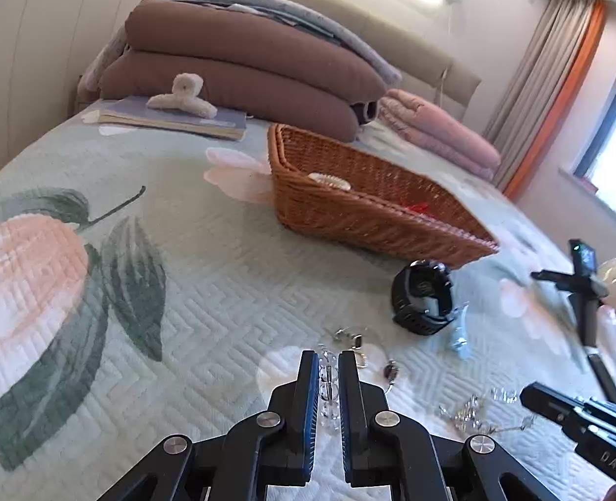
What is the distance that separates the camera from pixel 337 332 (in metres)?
0.212

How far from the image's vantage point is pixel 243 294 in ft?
0.694

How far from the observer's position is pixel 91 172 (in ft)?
0.872

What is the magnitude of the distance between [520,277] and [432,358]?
0.389 m

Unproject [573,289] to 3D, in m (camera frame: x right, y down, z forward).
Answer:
(0.526, 0.062, 0.427)

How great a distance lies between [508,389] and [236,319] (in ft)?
0.822

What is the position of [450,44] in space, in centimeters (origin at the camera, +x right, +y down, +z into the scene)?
(95.2, -149.5, 160.4)

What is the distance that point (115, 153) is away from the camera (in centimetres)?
31.3

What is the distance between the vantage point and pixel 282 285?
0.233m

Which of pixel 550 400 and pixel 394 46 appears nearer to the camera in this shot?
pixel 550 400

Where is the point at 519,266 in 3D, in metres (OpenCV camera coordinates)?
(0.431, 0.024, 0.513)

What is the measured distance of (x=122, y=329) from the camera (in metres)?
0.153

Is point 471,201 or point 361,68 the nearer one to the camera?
point 361,68

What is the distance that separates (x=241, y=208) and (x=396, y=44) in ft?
5.884

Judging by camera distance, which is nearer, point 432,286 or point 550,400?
point 550,400

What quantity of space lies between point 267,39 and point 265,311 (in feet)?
1.952

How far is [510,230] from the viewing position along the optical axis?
76.1 centimetres

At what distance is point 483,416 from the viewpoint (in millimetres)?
186

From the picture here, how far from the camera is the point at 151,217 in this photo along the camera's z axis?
24.3 cm

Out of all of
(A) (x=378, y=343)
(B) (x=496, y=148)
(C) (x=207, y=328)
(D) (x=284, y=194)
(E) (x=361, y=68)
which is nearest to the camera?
(C) (x=207, y=328)

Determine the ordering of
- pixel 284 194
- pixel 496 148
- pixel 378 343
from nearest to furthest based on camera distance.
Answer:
pixel 378 343 < pixel 284 194 < pixel 496 148

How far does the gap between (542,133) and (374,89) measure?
1.804 meters

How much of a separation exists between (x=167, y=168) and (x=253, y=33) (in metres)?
0.413
